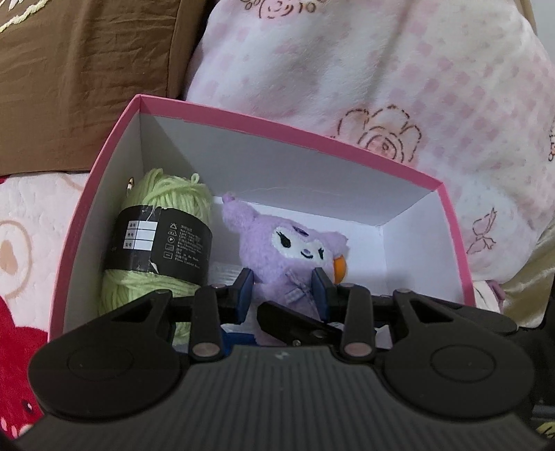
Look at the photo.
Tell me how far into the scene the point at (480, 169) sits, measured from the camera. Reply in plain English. The point at (480, 169) sits 24.2cm from the camera.
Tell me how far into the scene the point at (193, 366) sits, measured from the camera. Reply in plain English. The point at (193, 366) sits 5.3cm from the camera.
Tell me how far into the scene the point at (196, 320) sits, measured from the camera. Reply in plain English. The point at (196, 320) sits 7.4cm from the camera.
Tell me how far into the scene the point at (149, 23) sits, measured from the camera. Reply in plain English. The point at (149, 23) sits 14.5cm from the camera.
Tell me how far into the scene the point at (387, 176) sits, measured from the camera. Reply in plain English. The point at (387, 176) sits 22.0cm from the camera.
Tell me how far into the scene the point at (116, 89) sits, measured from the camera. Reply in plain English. The point at (116, 89) sits 16.0cm from the camera.
